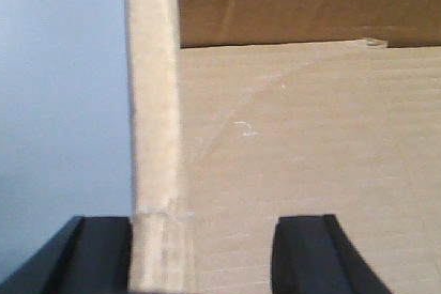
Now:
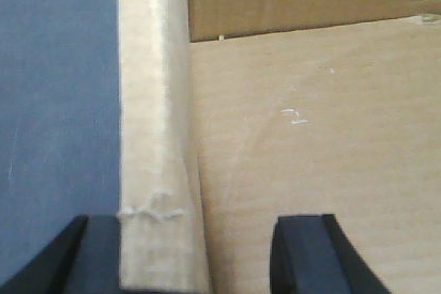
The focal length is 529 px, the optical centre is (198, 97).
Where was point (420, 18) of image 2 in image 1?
[364, 42]
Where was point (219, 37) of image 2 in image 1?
hidden
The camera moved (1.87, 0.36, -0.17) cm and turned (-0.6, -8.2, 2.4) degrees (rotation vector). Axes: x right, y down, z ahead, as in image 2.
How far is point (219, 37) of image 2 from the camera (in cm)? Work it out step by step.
Match in image 1: hidden, so can't triangulate
Depth ≈ 33.4 cm
